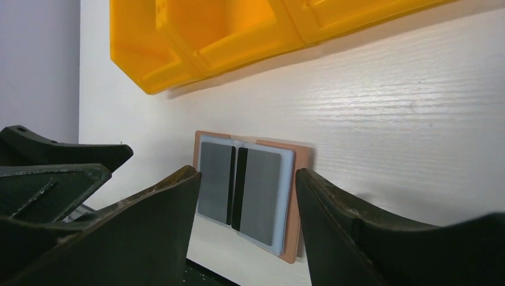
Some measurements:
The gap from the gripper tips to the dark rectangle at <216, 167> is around 142 millimetres.
